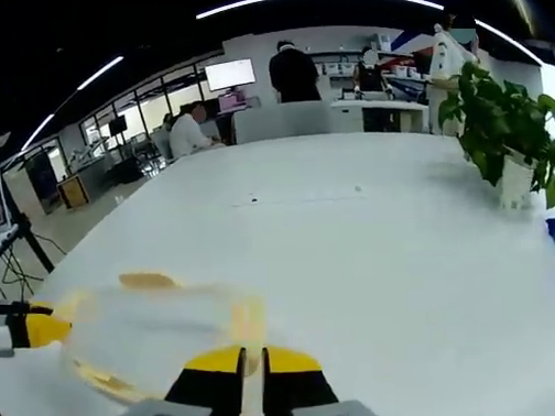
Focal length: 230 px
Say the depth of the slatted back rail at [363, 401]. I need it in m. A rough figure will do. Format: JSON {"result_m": null}
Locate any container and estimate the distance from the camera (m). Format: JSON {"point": [155, 327], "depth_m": 0.2}
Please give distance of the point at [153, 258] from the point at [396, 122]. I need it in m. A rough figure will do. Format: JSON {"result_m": 3.4}
